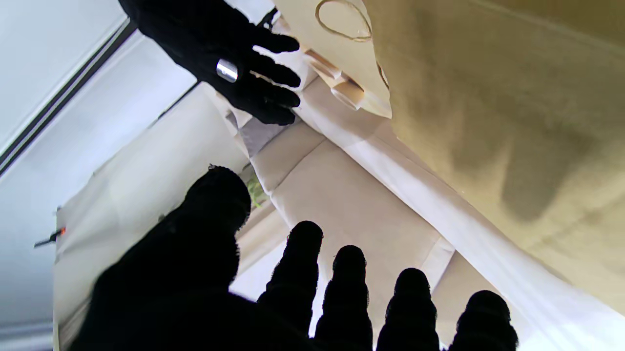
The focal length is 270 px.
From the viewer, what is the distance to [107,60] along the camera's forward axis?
940mm

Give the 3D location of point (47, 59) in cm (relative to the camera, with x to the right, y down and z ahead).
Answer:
(-85.7, -38.5, 83.4)

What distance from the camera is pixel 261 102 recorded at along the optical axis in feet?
0.845

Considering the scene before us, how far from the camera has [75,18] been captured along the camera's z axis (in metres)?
0.792

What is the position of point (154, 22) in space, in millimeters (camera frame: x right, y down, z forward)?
(-116, -113, 189)

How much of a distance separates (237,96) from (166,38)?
0.071 m

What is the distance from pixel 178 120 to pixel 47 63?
451mm

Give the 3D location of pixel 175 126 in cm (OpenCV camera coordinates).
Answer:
(-63.7, -24.3, 120.9)

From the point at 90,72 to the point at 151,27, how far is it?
1.050 meters

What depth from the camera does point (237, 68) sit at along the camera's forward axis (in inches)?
7.92

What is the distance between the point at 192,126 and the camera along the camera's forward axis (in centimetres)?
119.4

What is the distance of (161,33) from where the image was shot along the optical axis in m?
0.191

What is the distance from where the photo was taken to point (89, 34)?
0.849 metres

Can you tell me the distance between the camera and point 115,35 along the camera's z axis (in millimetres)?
890

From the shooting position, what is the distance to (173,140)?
3.948ft
